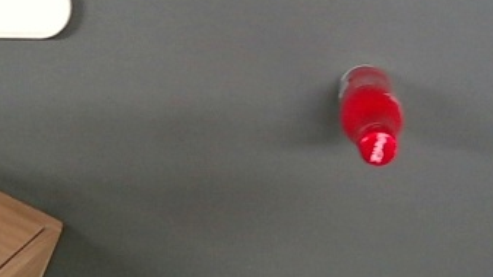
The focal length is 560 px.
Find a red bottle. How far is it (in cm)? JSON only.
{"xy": [369, 110], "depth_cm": 44.7}
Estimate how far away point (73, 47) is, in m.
0.595
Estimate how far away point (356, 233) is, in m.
0.632
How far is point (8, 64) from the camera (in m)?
0.606
